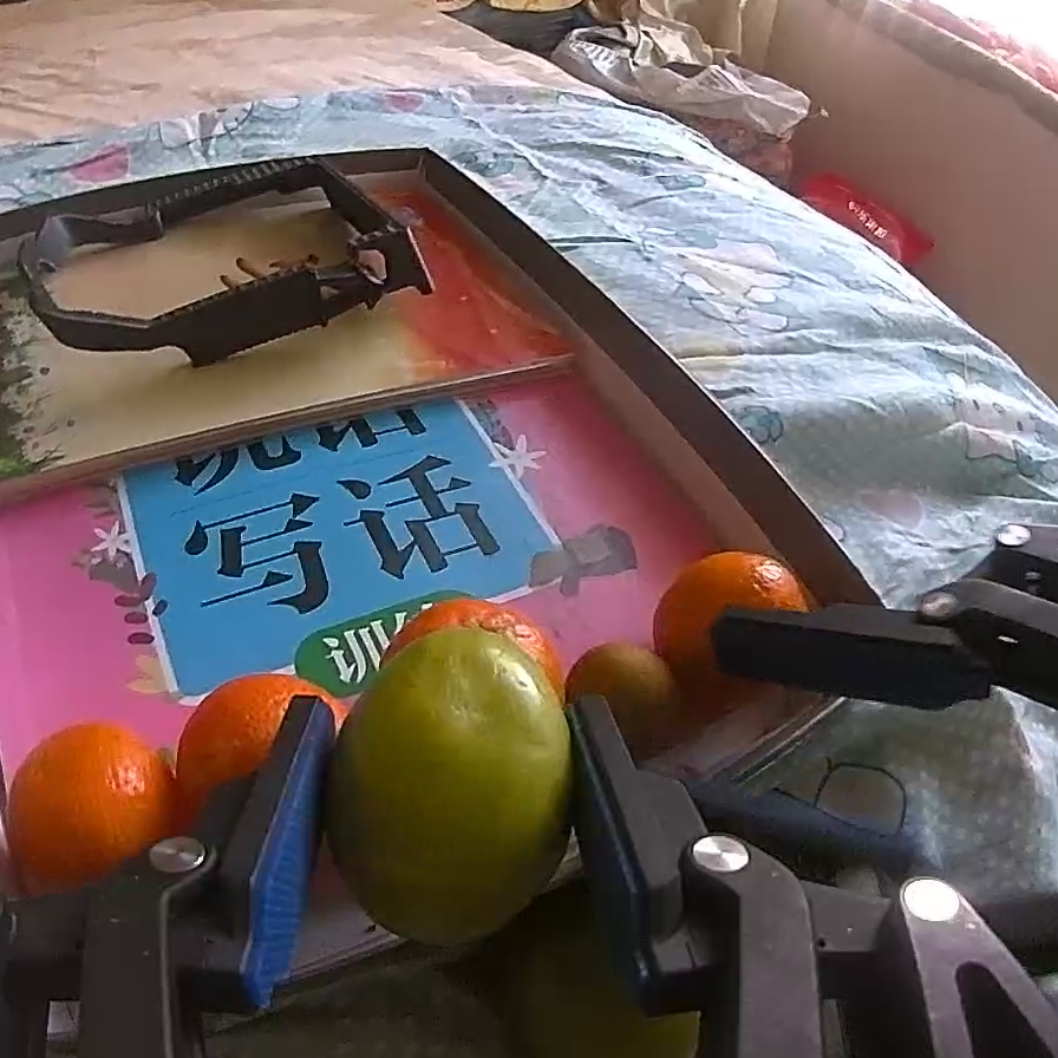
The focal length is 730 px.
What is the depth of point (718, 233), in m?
0.387
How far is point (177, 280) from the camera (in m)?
0.258
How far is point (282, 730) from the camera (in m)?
0.107
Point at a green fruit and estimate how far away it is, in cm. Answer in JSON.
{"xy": [450, 771], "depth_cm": 9.7}
